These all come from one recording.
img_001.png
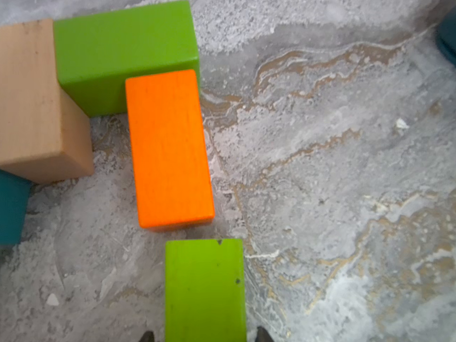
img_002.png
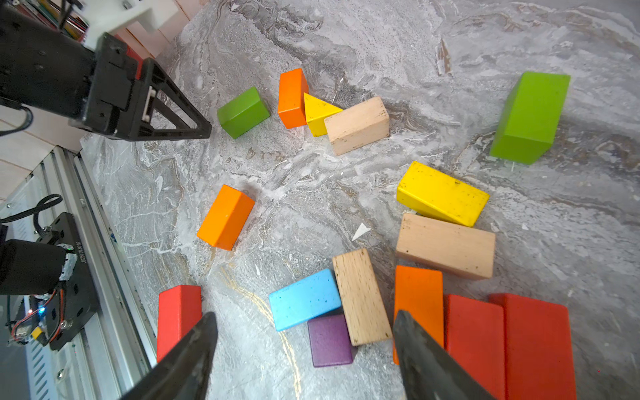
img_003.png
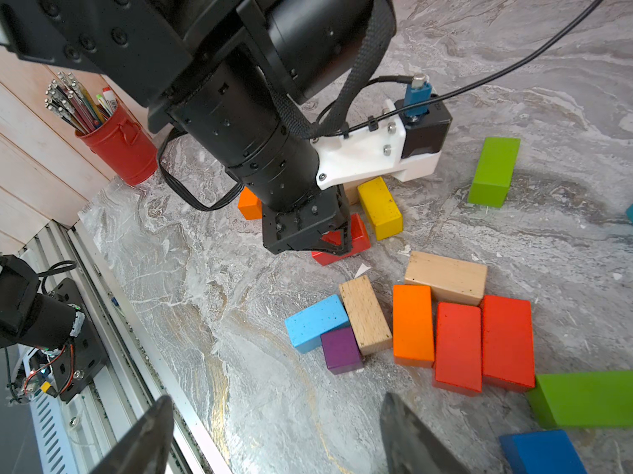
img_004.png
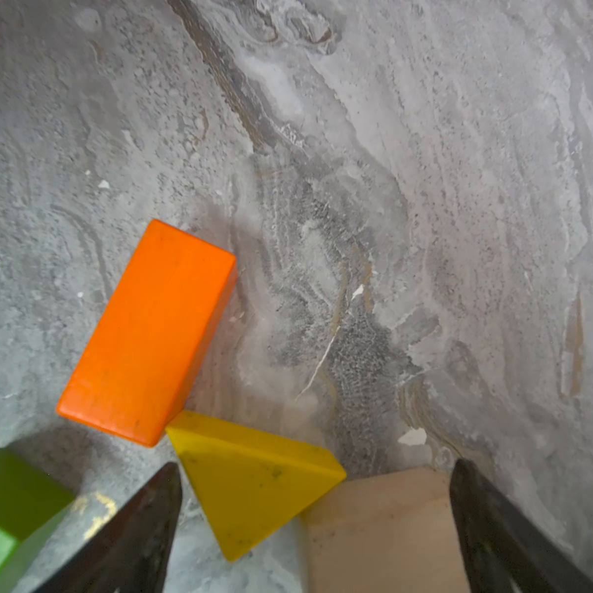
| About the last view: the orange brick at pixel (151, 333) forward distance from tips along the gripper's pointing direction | 0.9 in |
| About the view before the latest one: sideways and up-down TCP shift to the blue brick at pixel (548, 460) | 6.5 in to the right, 3.8 in down |
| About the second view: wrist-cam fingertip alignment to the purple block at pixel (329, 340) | 0.6 in to the right, 2.9 in down |
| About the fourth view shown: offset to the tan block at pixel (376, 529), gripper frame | 0.7 in to the right, 0.9 in down, 0.0 in forward |
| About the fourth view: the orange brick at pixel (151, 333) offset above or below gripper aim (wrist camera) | 1.3 in up |
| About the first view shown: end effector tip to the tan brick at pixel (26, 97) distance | 4.6 in |
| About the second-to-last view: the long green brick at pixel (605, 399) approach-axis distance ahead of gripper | 2.3 in |
